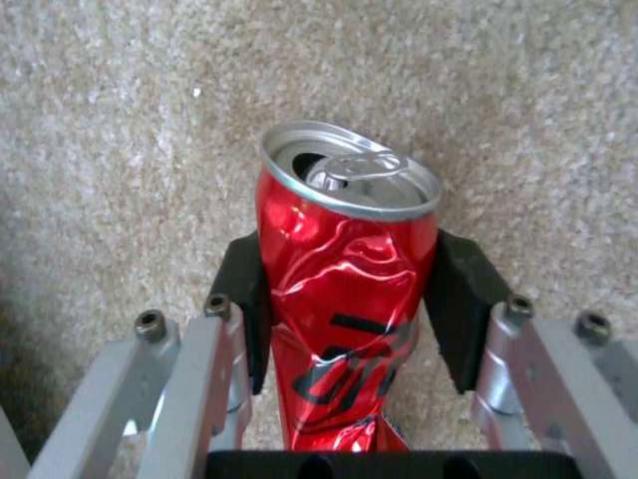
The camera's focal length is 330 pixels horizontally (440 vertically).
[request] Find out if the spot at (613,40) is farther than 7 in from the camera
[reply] no
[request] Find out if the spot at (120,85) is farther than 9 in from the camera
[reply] no
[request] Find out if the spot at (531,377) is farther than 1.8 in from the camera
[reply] yes
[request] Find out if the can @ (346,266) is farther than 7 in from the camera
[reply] no
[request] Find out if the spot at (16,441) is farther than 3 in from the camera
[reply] yes
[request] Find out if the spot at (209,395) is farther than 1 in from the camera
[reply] yes
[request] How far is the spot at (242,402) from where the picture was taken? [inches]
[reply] 3.4 in
